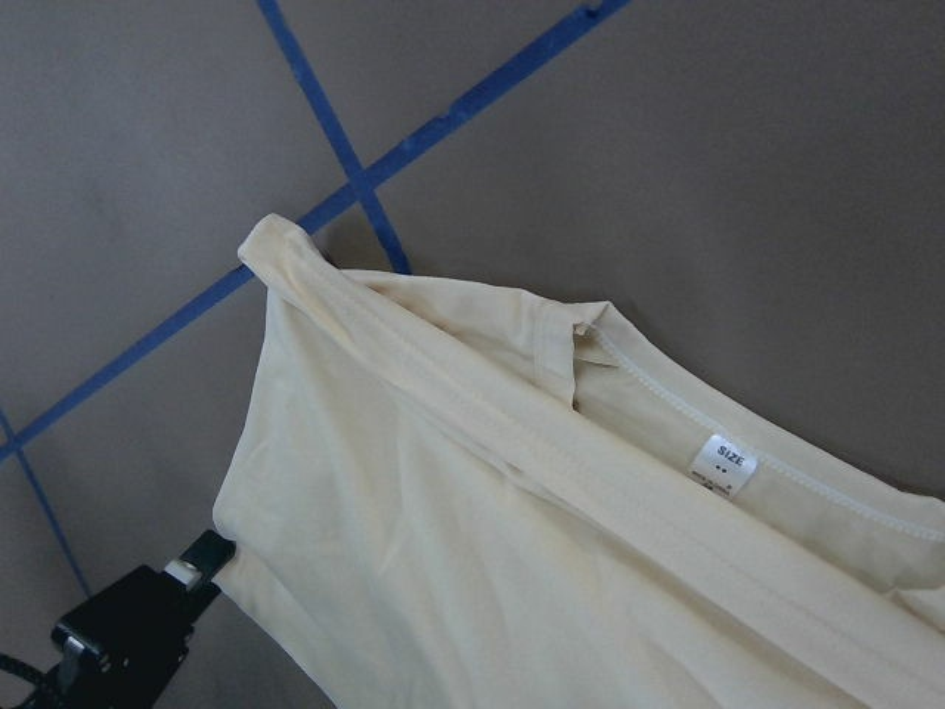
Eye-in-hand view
### Wider than 5cm? I mean the small white neck label seen at (724, 466).
No

### I'd like the distance from the camera to the small white neck label seen at (724, 466).
Looks like 27.0cm.

### distance camera the cloth seen at (467, 517)
I'd say 32.4cm.

